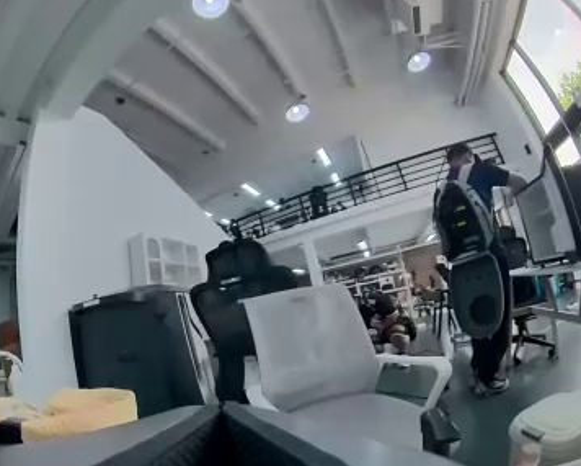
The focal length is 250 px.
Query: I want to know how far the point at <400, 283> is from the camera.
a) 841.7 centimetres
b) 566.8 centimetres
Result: b
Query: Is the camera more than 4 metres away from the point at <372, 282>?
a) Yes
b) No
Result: a
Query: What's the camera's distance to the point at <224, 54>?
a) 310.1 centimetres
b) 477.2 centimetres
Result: b
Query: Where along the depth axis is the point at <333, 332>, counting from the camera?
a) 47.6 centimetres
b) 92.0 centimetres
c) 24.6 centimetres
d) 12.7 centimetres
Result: b
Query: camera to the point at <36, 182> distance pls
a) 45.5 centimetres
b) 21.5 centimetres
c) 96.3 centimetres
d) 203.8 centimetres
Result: c
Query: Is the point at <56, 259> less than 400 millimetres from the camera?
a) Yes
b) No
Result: b
